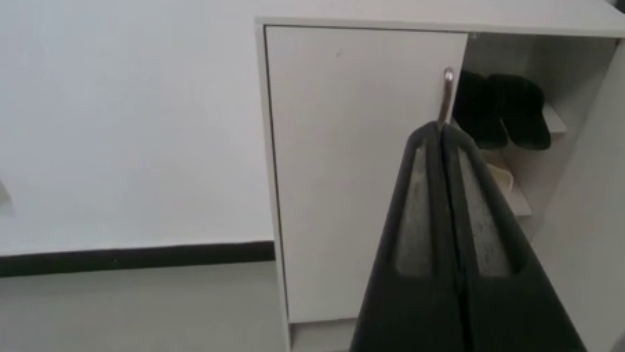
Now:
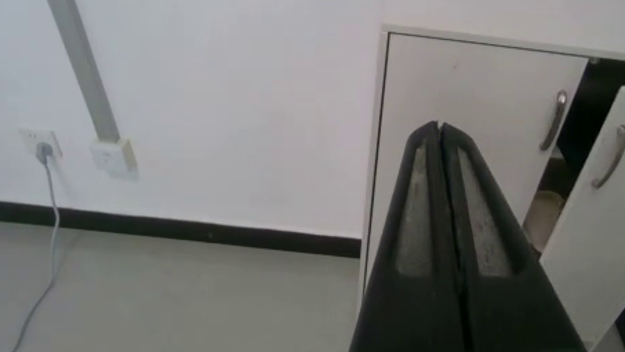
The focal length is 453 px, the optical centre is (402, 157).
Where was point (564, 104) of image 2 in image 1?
[452, 80]
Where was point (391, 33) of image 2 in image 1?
[266, 26]
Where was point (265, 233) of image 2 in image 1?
[176, 251]
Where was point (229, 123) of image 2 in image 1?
[114, 138]
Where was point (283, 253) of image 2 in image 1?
[199, 268]
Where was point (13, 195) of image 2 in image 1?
out of view
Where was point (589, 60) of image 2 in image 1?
[470, 35]
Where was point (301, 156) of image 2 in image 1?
[202, 164]
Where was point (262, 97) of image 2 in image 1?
[148, 106]
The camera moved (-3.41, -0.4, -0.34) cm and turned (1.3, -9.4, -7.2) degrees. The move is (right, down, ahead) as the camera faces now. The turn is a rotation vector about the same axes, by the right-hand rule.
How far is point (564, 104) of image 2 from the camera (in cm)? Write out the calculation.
In image 1: (452, 80)
Lens distortion: small
Without the rotation = (452, 80) rotated by (-1.3, 9.4, 7.2) degrees = (538, 100)
Parallax in x = 538 - 564 = -26 px
Pixels from centre = 538 - 402 = 136 px
Depth = (focal length * move right - pixels from centre * move ahead) / parallax = (453 * (-3.41) - 136 * (-0.34)) / (-26) = (-1544.73 - (-46.24)) / (-26) = -1498.49 / (-26) = 57.6 cm
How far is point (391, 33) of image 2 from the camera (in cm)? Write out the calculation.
In image 1: (266, 26)
Lens distortion: small
Without the rotation = (266, 26) rotated by (-1.3, 9.4, 7.2) degrees = (360, 30)
Parallax in x = 360 - 391 = -31 px
Pixels from centre = 360 - 402 = -42 px
Depth = (focal length * move right - pixels from centre * move ahead) / parallax = (453 * (-3.41) - (-42) * (-0.34)) / (-31) = (-1544.73 - 14.28) / (-31) = -1559.01 / (-31) = 50.3 cm
